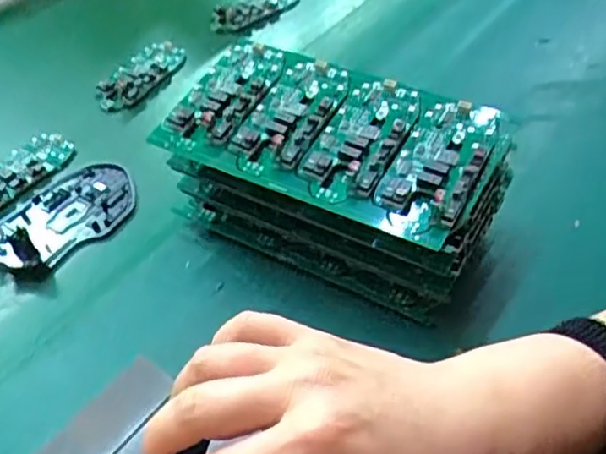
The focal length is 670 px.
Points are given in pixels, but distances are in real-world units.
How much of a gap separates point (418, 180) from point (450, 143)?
0.128 feet

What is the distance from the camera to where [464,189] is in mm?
355

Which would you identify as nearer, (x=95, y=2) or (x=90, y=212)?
(x=90, y=212)

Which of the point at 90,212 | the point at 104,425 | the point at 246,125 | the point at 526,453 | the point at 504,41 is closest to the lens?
the point at 526,453

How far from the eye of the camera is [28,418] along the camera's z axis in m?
0.37

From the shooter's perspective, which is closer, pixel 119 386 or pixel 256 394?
pixel 256 394

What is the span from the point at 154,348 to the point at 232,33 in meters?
0.36

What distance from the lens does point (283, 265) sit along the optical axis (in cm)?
43.2

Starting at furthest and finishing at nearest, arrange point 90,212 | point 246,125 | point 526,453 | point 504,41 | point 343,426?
point 504,41
point 90,212
point 246,125
point 526,453
point 343,426

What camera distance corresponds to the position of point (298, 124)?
1.303ft

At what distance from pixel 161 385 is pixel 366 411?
17.6 centimetres

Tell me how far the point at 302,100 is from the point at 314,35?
280 millimetres

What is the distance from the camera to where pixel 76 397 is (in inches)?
14.96

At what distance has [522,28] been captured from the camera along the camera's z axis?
2.409ft

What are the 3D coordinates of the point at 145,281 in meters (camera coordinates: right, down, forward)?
(-0.102, 0.036, 0.435)

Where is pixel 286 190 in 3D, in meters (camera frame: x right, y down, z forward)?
(-0.010, -0.020, 0.377)

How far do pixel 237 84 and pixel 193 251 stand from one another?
11.3 centimetres

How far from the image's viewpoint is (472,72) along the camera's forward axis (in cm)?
71.3

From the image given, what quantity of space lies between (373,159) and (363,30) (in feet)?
1.00

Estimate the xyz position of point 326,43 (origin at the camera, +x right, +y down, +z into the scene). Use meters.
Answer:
(0.024, -0.182, 0.668)

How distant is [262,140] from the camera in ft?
1.30

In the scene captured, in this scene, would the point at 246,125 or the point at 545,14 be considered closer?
the point at 246,125

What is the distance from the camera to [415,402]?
24.6 cm
